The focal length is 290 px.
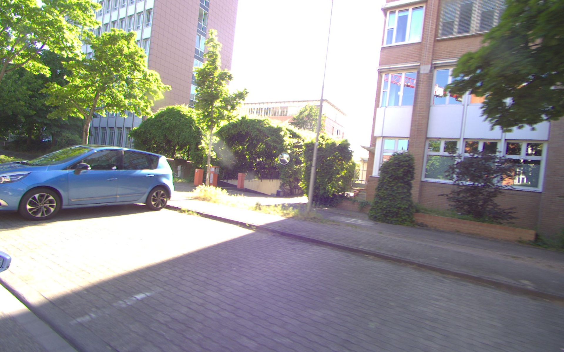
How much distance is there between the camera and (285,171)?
19.0 metres

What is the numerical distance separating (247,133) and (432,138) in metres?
14.1

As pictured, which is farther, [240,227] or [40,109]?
[40,109]

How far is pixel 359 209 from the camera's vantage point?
517 inches

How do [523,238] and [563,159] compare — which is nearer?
[523,238]

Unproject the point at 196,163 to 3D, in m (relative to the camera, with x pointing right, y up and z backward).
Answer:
(-7.01, 1.60, -23.41)

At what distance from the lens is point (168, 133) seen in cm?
2465

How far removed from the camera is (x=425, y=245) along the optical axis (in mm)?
6612

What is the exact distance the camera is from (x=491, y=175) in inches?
433

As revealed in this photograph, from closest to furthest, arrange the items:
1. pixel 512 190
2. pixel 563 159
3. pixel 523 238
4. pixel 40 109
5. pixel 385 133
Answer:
pixel 523 238, pixel 563 159, pixel 512 190, pixel 385 133, pixel 40 109

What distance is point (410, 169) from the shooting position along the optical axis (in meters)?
10.3

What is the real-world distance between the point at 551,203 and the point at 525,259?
8180 millimetres

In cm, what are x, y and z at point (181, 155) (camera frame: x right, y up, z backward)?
(-1112, 304, -3183)

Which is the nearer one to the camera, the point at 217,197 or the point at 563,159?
the point at 217,197

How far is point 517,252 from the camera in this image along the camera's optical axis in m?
7.47

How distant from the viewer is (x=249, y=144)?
1000 inches

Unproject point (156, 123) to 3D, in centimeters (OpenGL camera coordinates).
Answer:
(-1117, 516, -2555)

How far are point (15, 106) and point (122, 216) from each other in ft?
86.9

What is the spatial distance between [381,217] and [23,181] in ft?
32.4

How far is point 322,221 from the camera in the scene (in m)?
8.72

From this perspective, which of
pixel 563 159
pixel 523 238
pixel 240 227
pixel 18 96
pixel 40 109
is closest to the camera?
pixel 240 227

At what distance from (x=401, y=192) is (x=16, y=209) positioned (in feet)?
33.9

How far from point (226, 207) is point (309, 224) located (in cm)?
309
